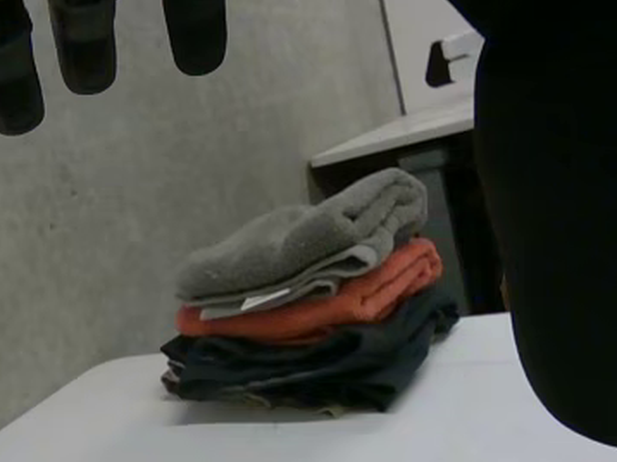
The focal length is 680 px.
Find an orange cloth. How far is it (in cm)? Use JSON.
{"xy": [371, 297], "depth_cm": 57.1}
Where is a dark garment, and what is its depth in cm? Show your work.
Position in the image: (366, 362)
Endpoints: (176, 393), (429, 344)
Span in the image = √((429 − 176)² + (393 − 344)²) = 258 px
Actual span ≈ 23.8 cm
Depth = focal length × actual span ÷ span in the image = 680 × 23.8 ÷ 258 = 62.7 cm
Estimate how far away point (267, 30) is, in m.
1.652
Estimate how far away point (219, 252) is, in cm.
63.7
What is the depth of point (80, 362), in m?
0.969
